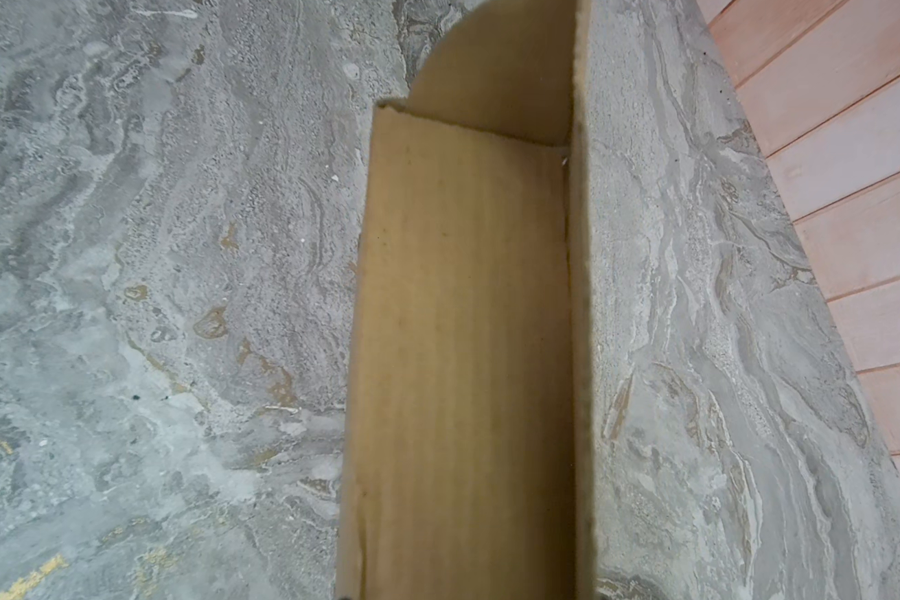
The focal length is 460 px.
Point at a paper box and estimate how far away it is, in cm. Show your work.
Location: (468, 456)
Opposite edges: (349, 381), (591, 375)
Size in the image = sqrt((591 - 349)**2 + (381 - 375)**2) = 242 px
True size ~ 4.9 cm
Depth = focal length * true size / size in the image = 460 * 4.9 / 242 = 9.3 cm
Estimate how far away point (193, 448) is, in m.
0.209
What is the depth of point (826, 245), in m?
0.432
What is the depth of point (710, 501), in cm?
32.8
